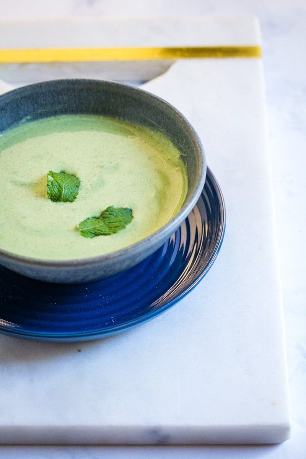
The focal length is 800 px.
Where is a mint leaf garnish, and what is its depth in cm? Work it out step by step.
Location: (106, 222)
Endpoints: (80, 231), (131, 213)
Apparent span = √((131 − 80)² + (231 − 213)²) = 54 px
True span ≈ 3.3 cm
Depth = focal length × true span / apparent span = 800 × 3.3 / 54 = 48.9 cm
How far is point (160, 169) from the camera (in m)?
0.538
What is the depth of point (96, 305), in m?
0.478
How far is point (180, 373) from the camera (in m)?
0.465
